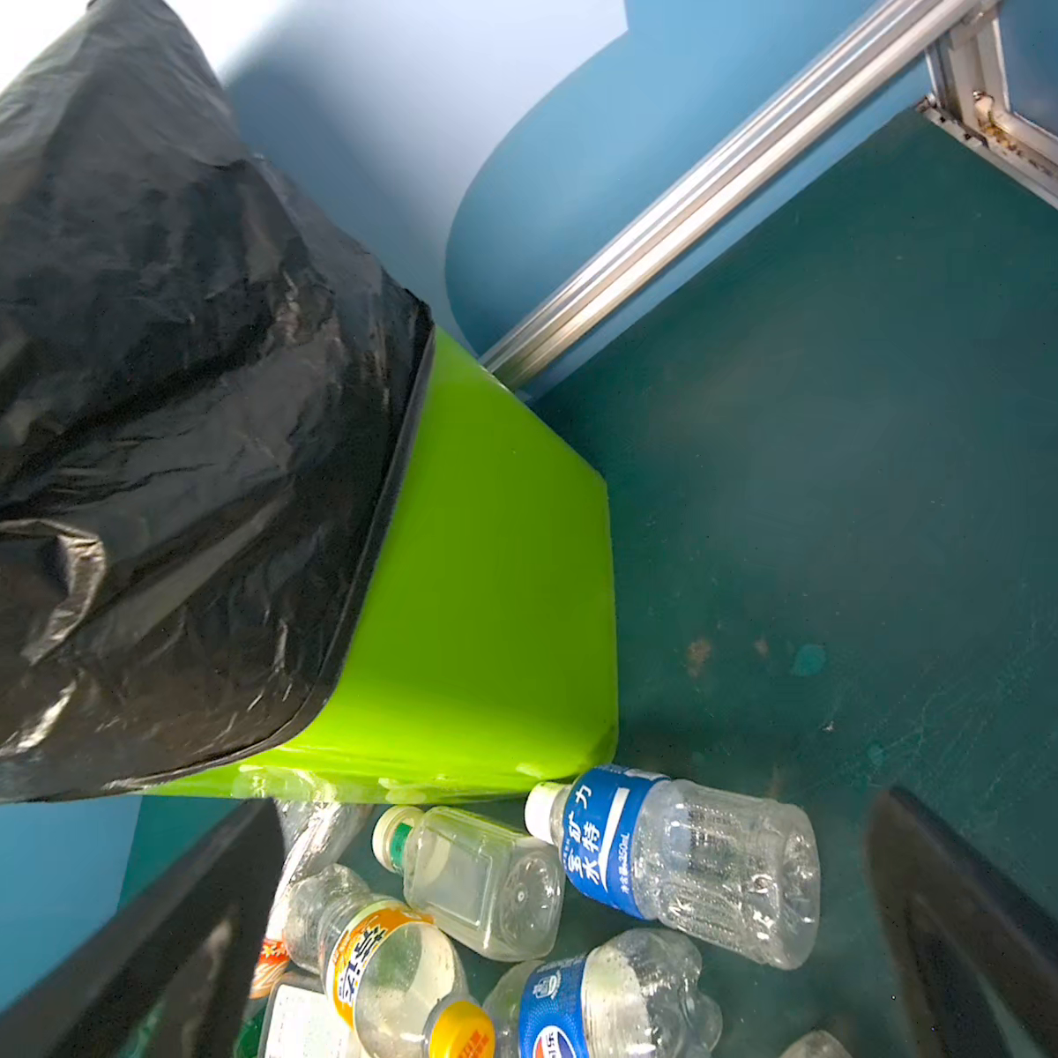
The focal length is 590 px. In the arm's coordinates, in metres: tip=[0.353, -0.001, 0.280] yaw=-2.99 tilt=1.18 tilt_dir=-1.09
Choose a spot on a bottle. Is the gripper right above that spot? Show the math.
Bottle: at (694, 857)
Spot straight below the gripper: (919, 882)
Offset right in the picture ~ -0.079 m
Offset up in the picture ~ 0.011 m
Picture right, in the arm's axes = (cos(yaw), sin(yaw)) = (cos(-2.99), sin(-2.99)) = (-0.989, -0.151)
Picture up, in the arm's axes = (-sin(yaw), cos(yaw)) = (0.151, -0.989)
Move = offset right * picture right + offset up * picture up = -0.079 * (-0.989, -0.151) + 0.011 * (0.151, -0.989) = (0.080, 0.001) m
Target = tip + move = (0.353, -0.001) + (0.080, 0.001) = (0.433, 0.000) m
Length of the move = sqrt(0.080**2 + 0.001**2) = 0.080 m
Lined up (within 0.02 m)? 0.080 >= 0.02, so no
